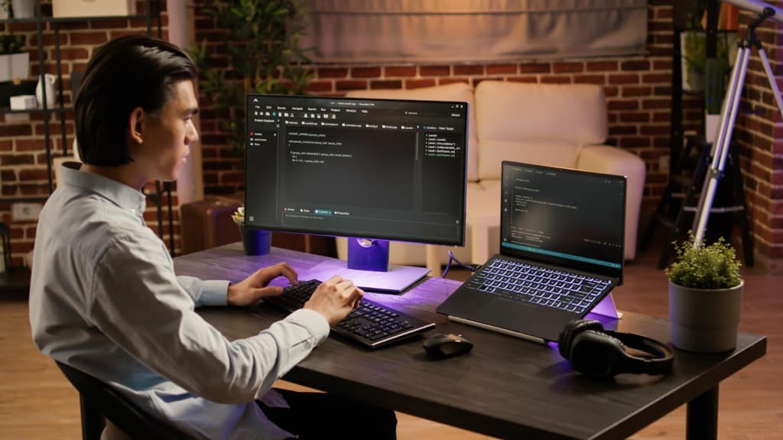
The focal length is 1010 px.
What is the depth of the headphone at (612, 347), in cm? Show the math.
Edge pixels: (558, 337), (670, 372)
Real size across the view ≈ 21.4 cm
Size in pixels = sqrt((670 - 558)^2 + (372 - 337)^2) = 117 px
Depth = focal length * real size / size in pixels = 1010 * 21.4 / 117 = 184.7 cm
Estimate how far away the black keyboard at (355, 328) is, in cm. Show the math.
Edge pixels: (267, 300), (435, 325)
Real size across the view ≈ 36.2 cm
Size in pixels = sqrt((435 - 267)^2 + (325 - 300)^2) = 170 px
Depth = focal length * real size / size in pixels = 1010 * 36.2 / 170 = 215.1 cm
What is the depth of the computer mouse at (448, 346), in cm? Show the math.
Edge pixels: (423, 346), (473, 346)
Real size across the view ≈ 10.0 cm
Size in pixels = 473 - 423 = 50 px
Depth = focal length * real size / size in pixels = 1010 * 10.0 / 50 = 202.0 cm
